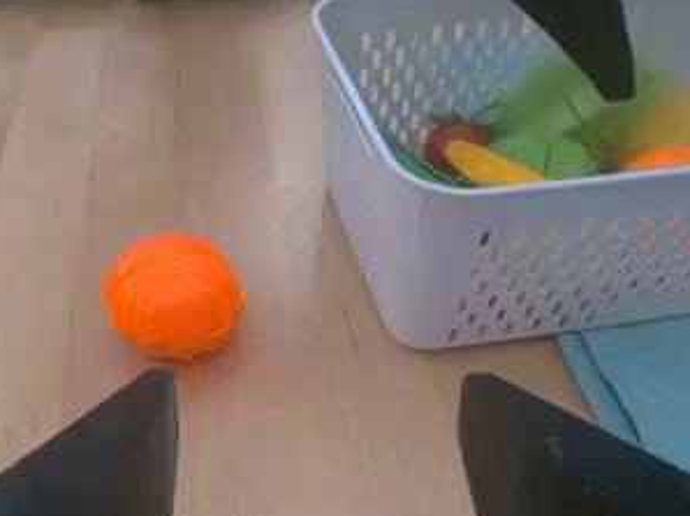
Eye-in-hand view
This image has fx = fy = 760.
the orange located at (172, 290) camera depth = 27.7 cm
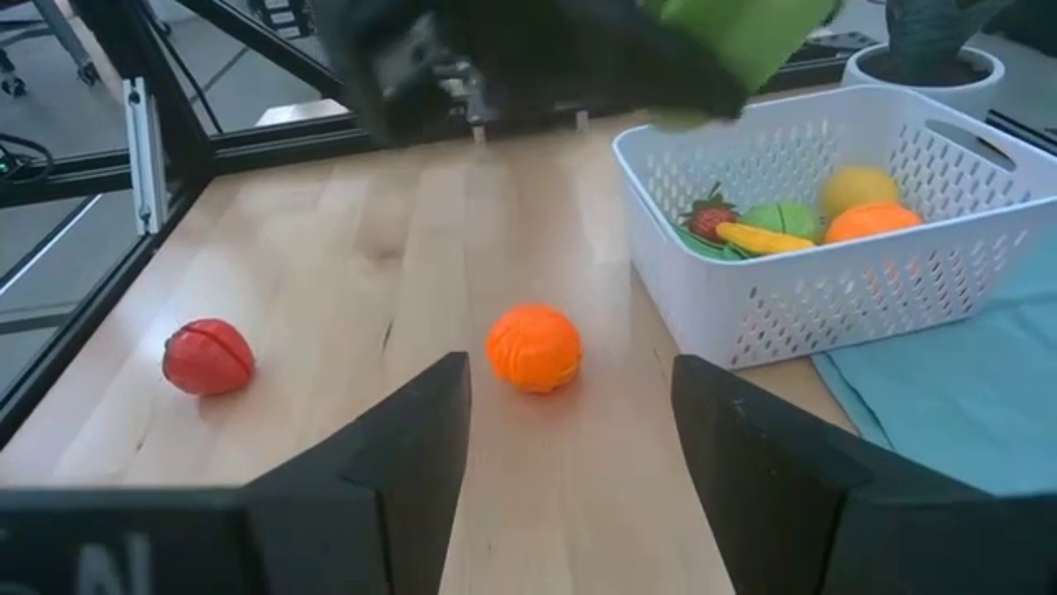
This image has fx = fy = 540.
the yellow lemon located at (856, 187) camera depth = 34.3 cm
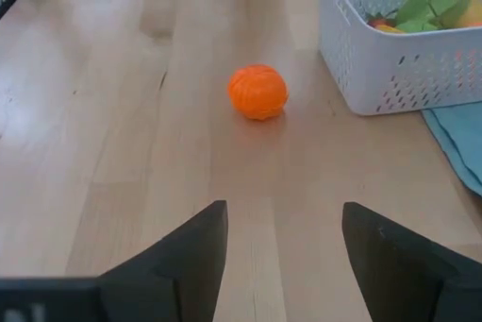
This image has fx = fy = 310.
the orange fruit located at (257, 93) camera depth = 25.8 cm
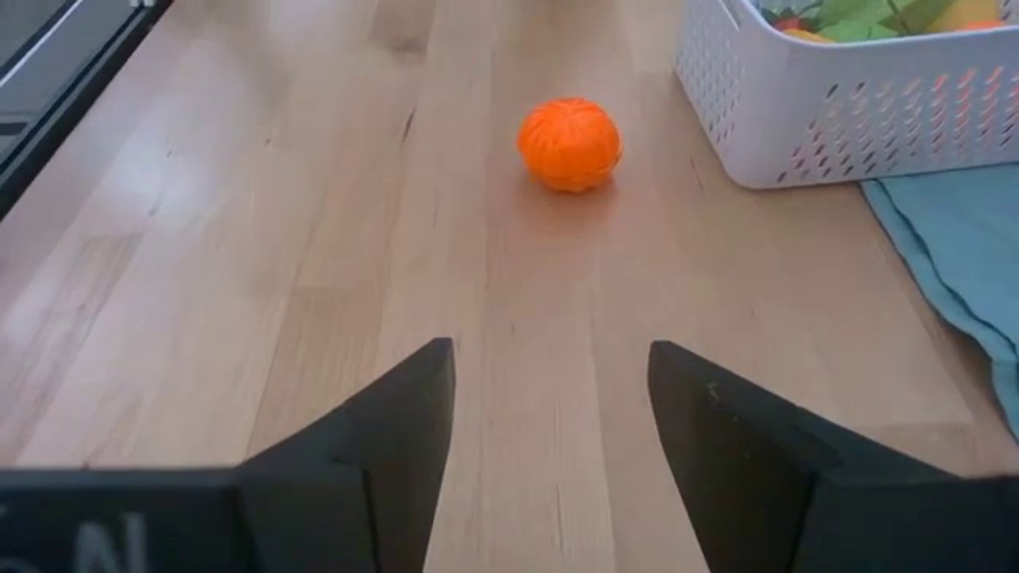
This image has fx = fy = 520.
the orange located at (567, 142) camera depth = 25.5 cm
